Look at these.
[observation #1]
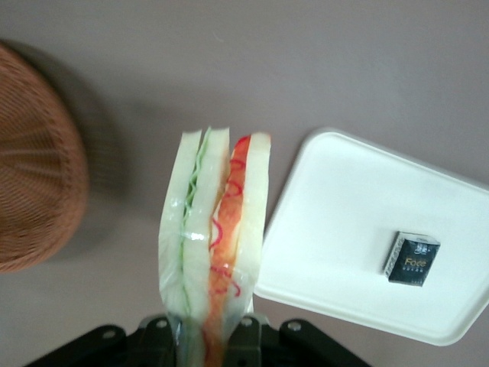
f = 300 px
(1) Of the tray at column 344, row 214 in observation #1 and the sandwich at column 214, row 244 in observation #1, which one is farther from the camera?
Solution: The tray
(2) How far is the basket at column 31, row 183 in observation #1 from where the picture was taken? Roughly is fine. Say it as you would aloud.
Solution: Three hundred seventy-nine millimetres
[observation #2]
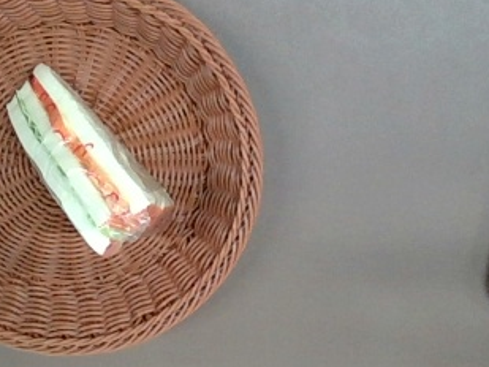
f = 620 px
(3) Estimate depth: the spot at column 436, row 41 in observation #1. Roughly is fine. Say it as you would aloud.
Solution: Three hundred forty-eight millimetres
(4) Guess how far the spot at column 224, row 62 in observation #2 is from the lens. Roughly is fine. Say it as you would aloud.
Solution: Four hundred thirty-eight millimetres
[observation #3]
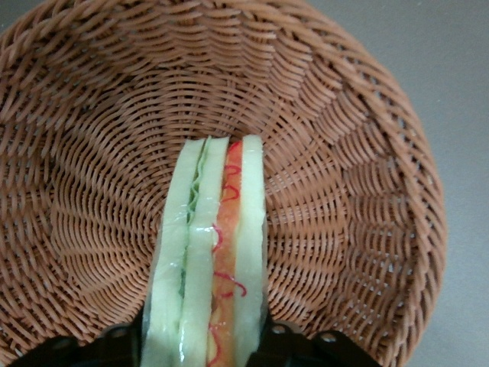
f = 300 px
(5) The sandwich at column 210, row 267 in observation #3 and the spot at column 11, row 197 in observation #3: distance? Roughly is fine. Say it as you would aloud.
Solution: One hundred sixty millimetres
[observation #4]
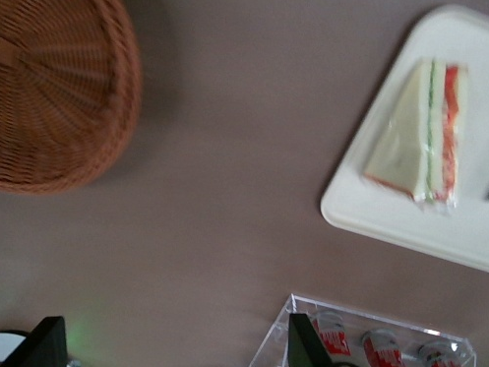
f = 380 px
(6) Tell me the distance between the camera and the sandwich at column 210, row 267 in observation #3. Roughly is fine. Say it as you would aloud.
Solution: One hundred twenty-six millimetres
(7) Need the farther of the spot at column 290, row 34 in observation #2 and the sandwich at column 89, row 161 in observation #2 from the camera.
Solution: The spot at column 290, row 34 in observation #2
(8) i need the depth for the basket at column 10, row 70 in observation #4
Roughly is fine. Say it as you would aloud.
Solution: Three hundred ninety-two millimetres
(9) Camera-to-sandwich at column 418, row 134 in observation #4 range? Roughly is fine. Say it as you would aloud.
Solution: Four hundred seven millimetres
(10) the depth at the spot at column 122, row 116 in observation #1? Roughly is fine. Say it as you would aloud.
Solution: Three hundred sixty-eight millimetres
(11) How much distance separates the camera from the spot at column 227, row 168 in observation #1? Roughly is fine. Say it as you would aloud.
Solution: One hundred thirty-six millimetres
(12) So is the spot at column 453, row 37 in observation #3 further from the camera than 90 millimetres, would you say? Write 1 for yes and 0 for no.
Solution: 1
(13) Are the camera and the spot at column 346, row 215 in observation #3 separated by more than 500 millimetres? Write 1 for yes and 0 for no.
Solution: 0
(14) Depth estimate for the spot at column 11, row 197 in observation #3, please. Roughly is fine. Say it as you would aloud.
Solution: One hundred ninety-six millimetres
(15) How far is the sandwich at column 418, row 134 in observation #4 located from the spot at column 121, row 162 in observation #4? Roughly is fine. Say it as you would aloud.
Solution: Three hundred thirty-seven millimetres
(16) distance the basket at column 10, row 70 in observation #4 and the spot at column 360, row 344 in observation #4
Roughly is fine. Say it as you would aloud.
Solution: Six hundred eighteen millimetres
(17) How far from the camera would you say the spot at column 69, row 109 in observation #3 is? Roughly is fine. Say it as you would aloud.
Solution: One hundred ninety-one millimetres
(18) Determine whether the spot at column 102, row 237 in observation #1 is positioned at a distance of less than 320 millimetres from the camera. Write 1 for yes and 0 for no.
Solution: 0
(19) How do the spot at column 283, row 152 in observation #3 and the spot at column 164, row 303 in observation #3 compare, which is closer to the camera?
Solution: The spot at column 164, row 303 in observation #3
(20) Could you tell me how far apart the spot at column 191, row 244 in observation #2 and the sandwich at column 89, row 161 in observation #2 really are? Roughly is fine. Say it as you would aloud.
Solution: One hundred thirty-one millimetres
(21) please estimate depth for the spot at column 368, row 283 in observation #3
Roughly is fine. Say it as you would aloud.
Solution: One hundred eighty-five millimetres
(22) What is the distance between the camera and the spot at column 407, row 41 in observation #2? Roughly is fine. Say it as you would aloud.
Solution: Five hundred eighteen millimetres
